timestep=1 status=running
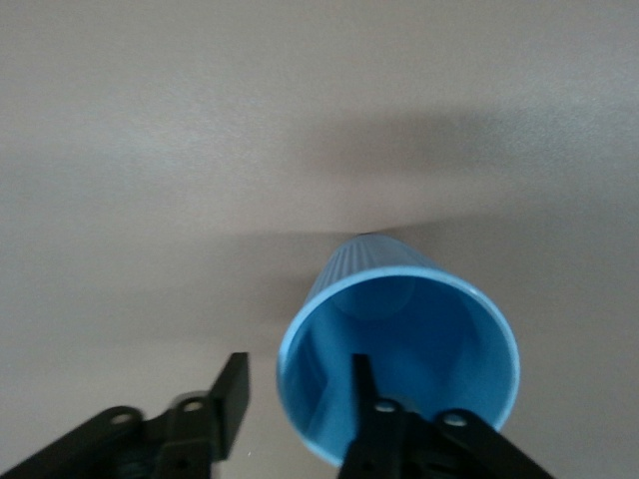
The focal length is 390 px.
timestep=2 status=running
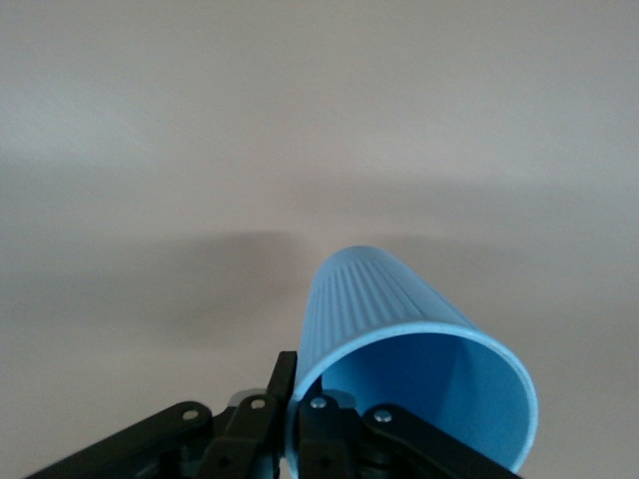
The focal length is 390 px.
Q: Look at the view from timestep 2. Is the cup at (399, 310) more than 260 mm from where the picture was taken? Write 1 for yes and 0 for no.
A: 0
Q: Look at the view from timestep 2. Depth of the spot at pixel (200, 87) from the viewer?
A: 263 mm
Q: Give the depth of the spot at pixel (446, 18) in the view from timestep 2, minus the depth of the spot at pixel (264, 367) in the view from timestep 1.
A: 37 mm
